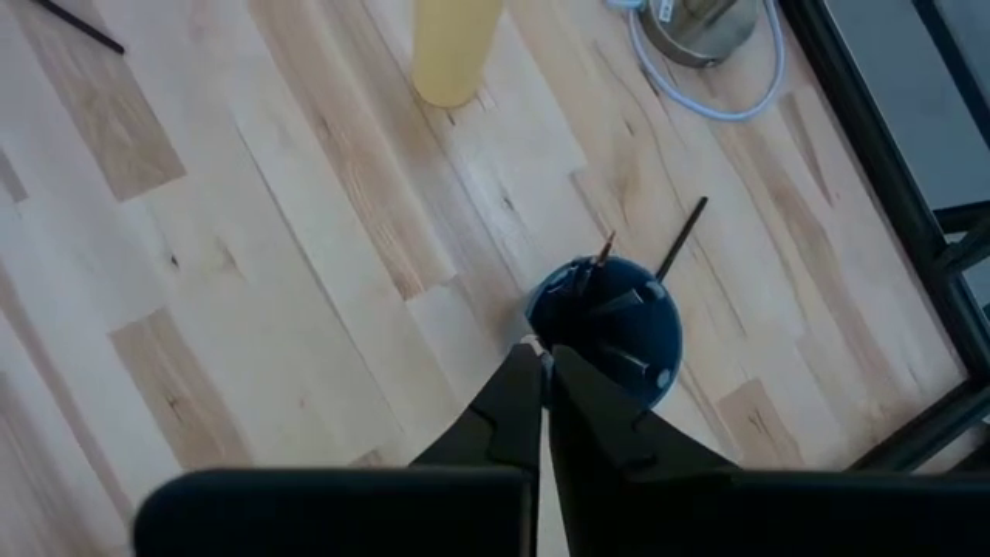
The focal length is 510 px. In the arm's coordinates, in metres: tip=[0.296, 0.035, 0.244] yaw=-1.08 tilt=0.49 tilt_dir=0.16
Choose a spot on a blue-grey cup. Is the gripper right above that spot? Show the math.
Blue-grey cup: pixel (621, 316)
Spot straight below the gripper: (450, 342)
Error right in the picture ≈ 0.088 m
Error up in the picture ≈ 0.016 m
Picture right, in the arm's axes = (cos(yaw), sin(yaw)) = (cos(-1.08), sin(-1.08)) = (0.471, -0.882)
Picture up, in the arm's axes = (-sin(yaw), cos(yaw)) = (0.882, 0.471)
Move = error right · picture right + error up · picture up = 0.088 · (0.471, -0.882) + 0.016 · (0.882, 0.471) = (0.056, -0.070) m
Goal = tip + move = (0.296, 0.035) + (0.056, -0.070) = (0.352, -0.035) m
Length of the move = √(0.056² + (-0.070)²) = 0.090 m
Lined up (within 0.02 m)? 0.090 ≥ 0.02, so no
